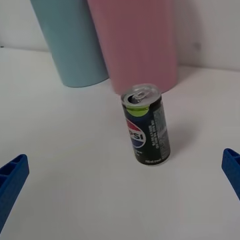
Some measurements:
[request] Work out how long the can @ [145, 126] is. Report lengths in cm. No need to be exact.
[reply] Around 11 cm
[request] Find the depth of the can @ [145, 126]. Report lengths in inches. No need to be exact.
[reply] Around 13 in
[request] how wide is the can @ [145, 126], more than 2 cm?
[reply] Yep
